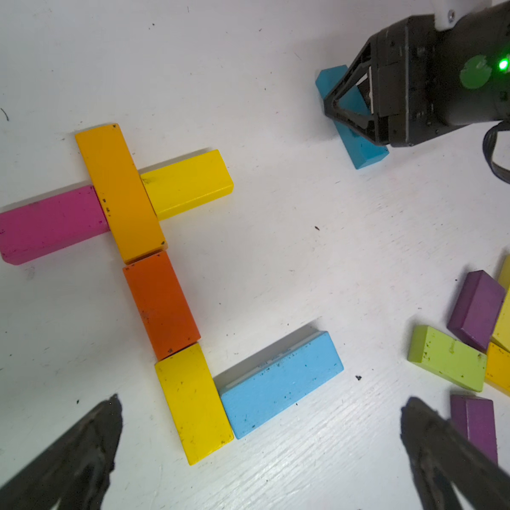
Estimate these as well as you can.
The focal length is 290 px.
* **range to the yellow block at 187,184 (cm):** 20.6
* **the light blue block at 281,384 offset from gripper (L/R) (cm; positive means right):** +1.4
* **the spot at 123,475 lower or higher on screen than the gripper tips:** lower
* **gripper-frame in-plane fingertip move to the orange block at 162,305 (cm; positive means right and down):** -6.3, +2.5
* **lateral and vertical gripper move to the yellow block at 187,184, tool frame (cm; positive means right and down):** -5.3, -3.5
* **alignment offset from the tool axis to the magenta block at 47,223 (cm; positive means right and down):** -13.4, -2.2
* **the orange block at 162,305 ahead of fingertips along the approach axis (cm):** 8.8
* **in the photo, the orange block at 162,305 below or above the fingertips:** above
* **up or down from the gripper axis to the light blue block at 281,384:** down
